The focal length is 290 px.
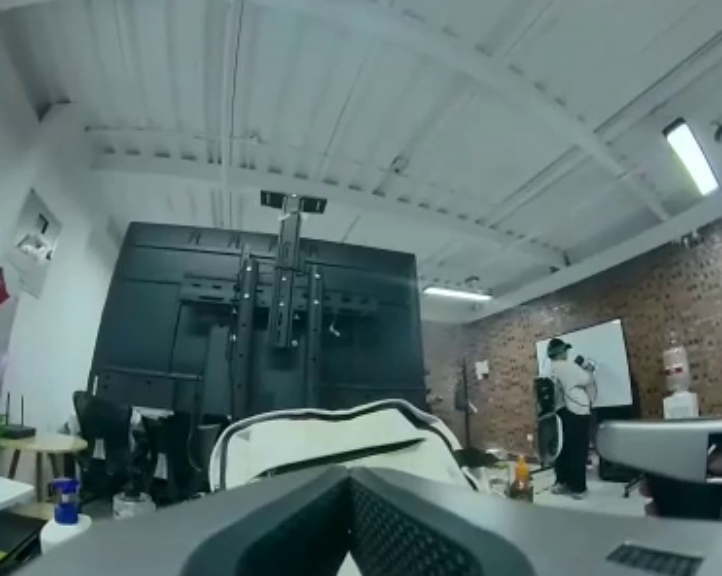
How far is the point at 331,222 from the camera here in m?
3.324

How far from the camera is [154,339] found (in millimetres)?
852

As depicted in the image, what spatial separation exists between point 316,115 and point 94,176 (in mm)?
2069

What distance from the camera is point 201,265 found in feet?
3.273

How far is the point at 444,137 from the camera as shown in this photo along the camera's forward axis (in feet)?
7.391

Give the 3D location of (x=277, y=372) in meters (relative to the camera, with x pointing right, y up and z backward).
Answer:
(-0.269, -0.271, -0.893)

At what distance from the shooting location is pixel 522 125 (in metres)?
2.069

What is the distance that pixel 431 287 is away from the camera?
4280 millimetres

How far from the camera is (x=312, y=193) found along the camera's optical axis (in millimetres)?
2675

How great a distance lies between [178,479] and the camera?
142.2cm

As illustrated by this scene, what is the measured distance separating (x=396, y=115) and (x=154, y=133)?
1.911 metres

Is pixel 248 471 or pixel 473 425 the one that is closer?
pixel 248 471

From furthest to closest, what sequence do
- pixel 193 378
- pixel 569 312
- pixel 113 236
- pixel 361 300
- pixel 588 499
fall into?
pixel 569 312 > pixel 113 236 > pixel 588 499 > pixel 361 300 > pixel 193 378

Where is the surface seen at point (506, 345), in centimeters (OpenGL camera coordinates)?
(249.1, -94.2, -466.3)

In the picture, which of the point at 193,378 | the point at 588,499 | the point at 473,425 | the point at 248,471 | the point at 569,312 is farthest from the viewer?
the point at 473,425

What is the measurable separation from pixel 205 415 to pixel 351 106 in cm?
213.2

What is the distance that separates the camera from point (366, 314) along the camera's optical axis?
1027 mm

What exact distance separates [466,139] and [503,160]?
471 millimetres

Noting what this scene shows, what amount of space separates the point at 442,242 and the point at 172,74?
3324 mm

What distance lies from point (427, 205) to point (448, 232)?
49.3 centimetres

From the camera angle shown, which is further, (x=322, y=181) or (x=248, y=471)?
(x=322, y=181)

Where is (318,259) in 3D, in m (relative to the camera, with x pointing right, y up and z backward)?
(-0.168, 0.113, -1.147)

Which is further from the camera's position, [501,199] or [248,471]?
[501,199]
